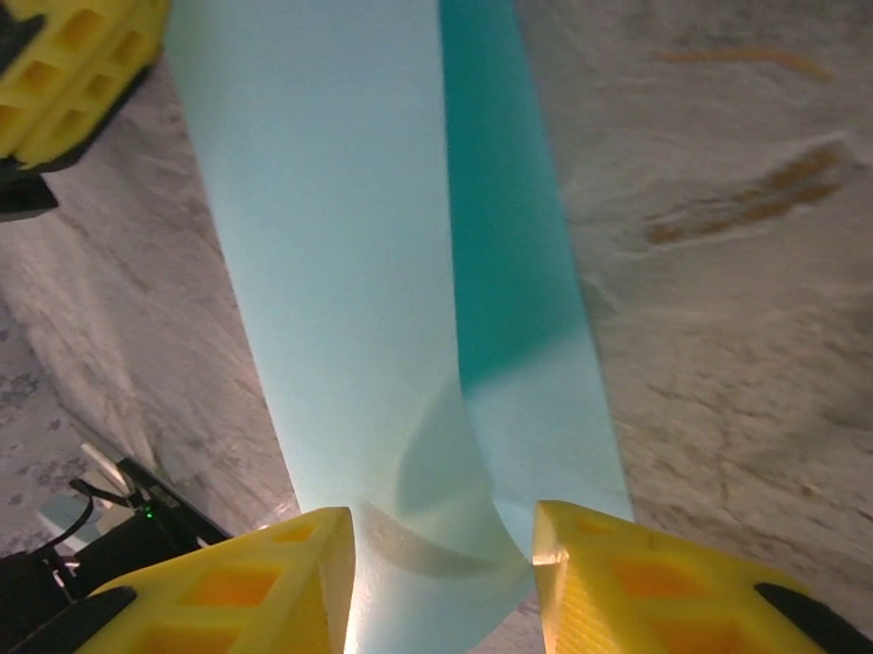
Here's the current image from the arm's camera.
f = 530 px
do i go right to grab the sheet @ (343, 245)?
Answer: no
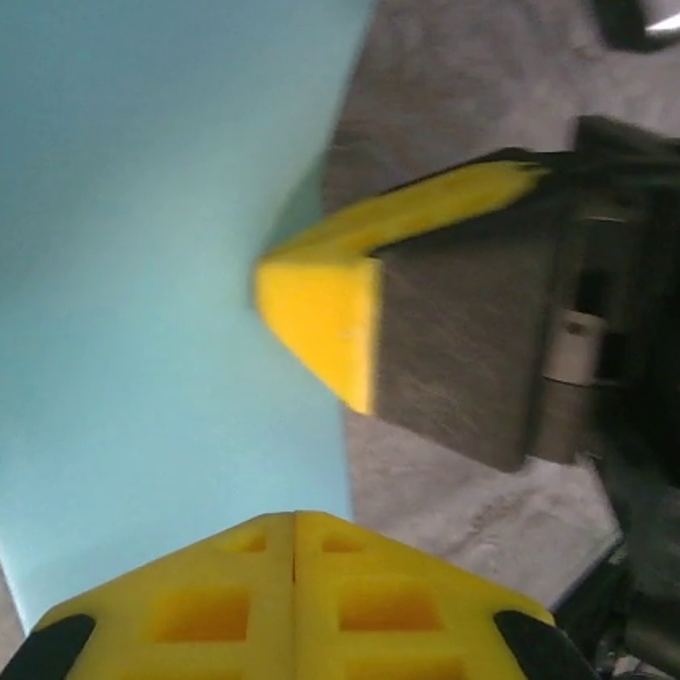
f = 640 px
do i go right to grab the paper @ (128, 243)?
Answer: no
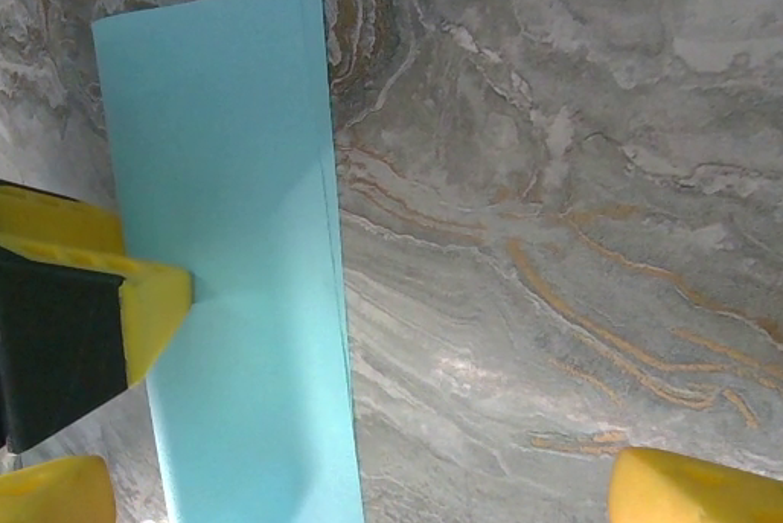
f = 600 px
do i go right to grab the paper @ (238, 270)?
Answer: no
